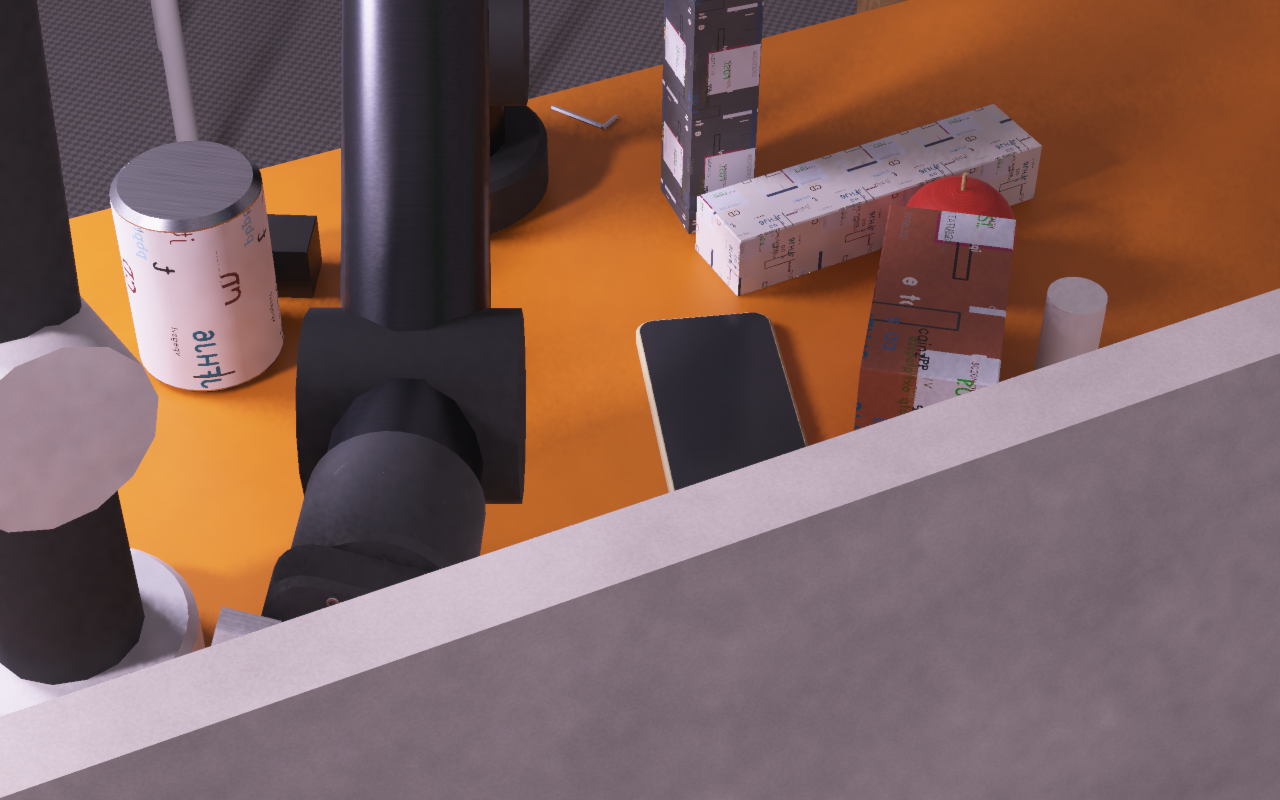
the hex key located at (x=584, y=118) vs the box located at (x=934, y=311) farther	hex key
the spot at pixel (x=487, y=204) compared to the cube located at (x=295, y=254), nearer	spot at pixel (x=487, y=204)
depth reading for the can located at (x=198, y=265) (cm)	103.8
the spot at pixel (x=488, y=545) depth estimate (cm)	101.6
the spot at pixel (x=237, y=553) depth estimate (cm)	101.1
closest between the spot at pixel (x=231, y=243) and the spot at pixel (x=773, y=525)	spot at pixel (x=773, y=525)
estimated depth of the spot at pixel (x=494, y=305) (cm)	115.1
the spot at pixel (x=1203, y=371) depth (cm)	50.8
